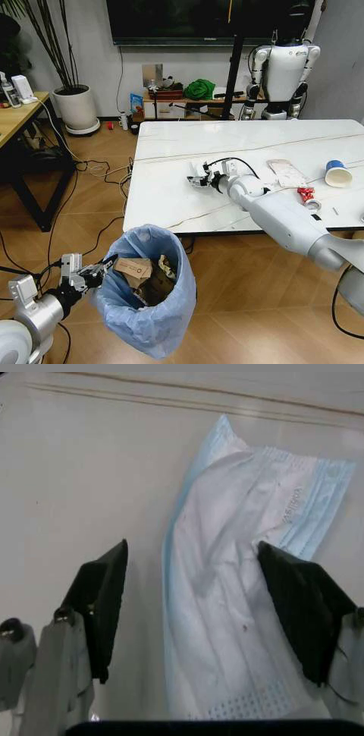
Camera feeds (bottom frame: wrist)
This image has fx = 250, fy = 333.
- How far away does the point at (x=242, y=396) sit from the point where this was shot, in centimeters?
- around 21.1cm
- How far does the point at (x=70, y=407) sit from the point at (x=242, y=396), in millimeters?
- around 148mm
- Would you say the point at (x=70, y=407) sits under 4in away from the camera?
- nope
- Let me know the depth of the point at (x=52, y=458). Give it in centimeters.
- around 17.3cm
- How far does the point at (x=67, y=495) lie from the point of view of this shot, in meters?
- around 0.153m
